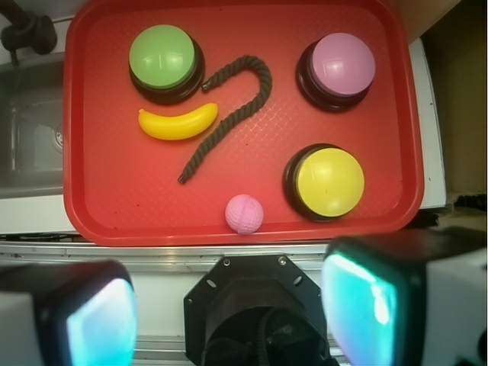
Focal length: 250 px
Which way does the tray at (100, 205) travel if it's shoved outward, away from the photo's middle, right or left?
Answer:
left
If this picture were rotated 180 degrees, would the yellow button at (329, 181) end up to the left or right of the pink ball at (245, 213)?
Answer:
left
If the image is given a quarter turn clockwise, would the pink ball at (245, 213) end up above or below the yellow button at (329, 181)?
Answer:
above
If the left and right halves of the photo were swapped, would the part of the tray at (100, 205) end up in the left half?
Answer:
no
